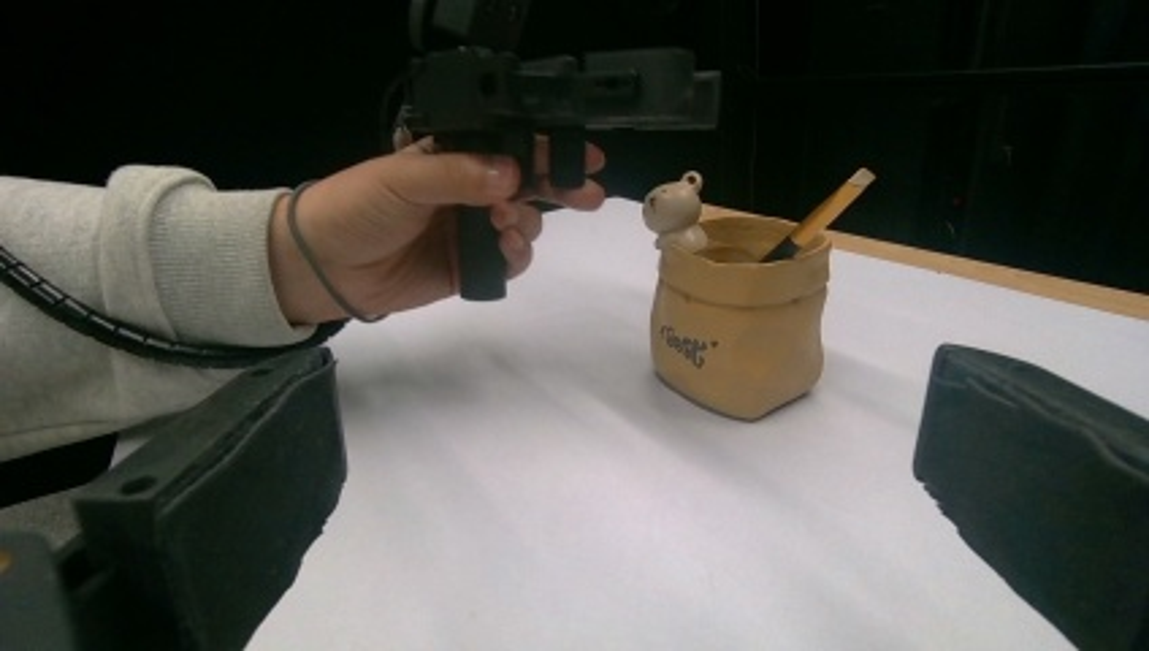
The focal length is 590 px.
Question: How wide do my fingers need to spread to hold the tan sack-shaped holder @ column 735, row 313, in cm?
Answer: ~7.7 centimeters.

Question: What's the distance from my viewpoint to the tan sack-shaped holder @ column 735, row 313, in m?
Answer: ~0.252 meters.

